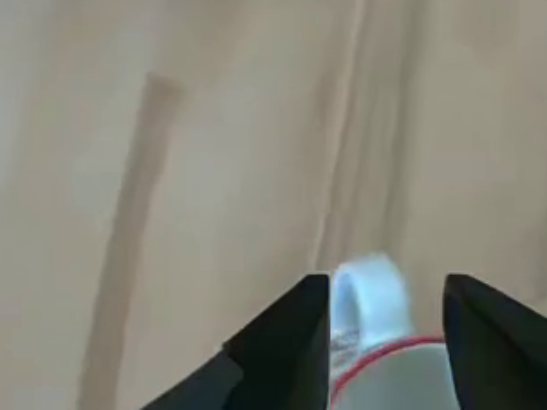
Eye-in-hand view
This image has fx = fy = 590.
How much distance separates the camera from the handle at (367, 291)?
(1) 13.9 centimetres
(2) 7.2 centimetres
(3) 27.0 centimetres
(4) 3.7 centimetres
(3)
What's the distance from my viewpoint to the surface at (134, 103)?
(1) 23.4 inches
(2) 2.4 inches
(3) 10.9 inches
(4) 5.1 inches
(3)
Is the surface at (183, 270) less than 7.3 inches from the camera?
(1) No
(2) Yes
(1)
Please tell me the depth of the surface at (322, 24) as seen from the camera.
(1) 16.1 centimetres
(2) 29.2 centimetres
(2)
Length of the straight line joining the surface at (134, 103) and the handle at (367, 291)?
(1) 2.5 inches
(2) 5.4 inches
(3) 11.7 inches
(2)
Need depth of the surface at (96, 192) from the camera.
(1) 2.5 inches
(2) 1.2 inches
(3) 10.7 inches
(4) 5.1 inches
(3)
